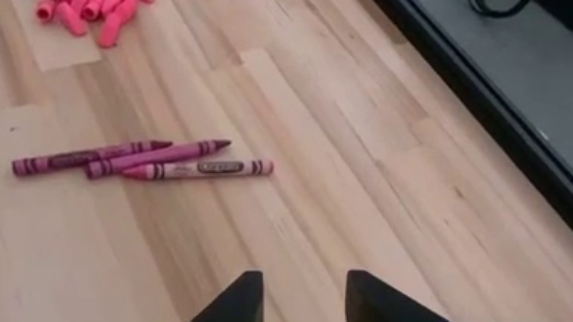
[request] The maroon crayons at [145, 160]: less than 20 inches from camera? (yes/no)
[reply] Yes.
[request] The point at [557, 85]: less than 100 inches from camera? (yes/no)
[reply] Yes.
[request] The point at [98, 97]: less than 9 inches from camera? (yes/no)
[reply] No.
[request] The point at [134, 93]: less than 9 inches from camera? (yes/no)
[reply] No.
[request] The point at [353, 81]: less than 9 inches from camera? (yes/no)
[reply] No.
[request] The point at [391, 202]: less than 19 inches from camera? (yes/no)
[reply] Yes.
